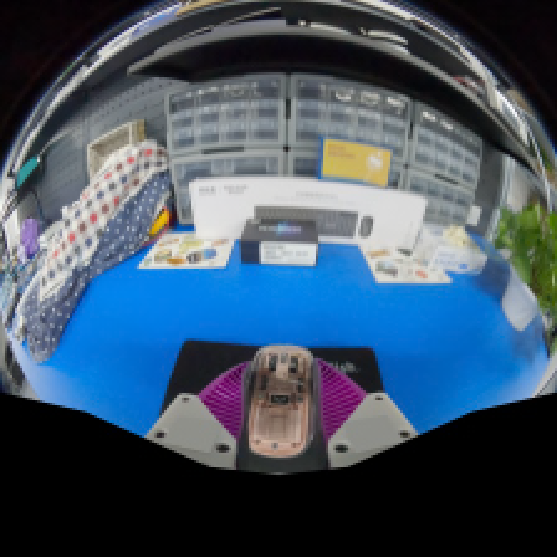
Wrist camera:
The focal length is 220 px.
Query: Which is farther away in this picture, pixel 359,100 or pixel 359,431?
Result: Pixel 359,100
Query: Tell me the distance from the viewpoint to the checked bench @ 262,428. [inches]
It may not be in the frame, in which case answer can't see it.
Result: can't see it
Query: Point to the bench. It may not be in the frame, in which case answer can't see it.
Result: 150,336
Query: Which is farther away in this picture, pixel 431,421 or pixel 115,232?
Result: Pixel 115,232
